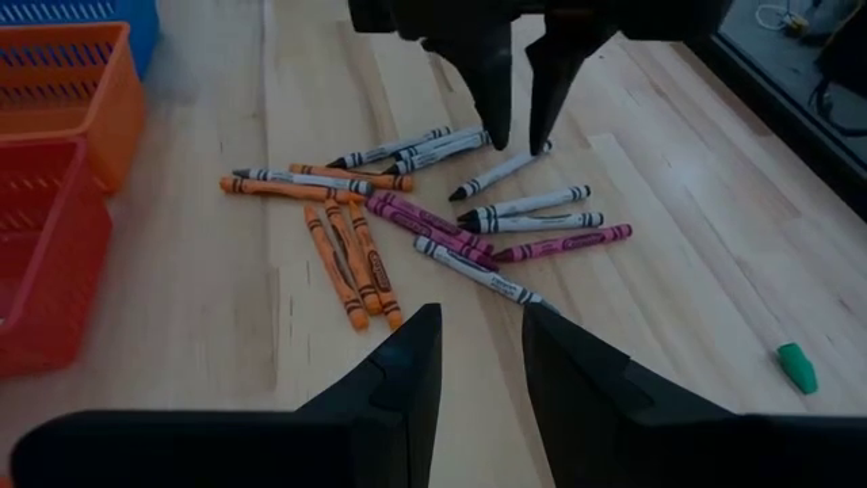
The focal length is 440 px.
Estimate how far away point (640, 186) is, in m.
0.305
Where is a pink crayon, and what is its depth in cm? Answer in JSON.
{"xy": [377, 205], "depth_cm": 27.6}
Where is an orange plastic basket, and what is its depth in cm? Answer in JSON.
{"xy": [71, 86], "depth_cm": 30.7}
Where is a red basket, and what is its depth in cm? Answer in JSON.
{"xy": [56, 222], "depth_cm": 19.4}
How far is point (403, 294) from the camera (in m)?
0.245
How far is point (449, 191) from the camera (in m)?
0.292
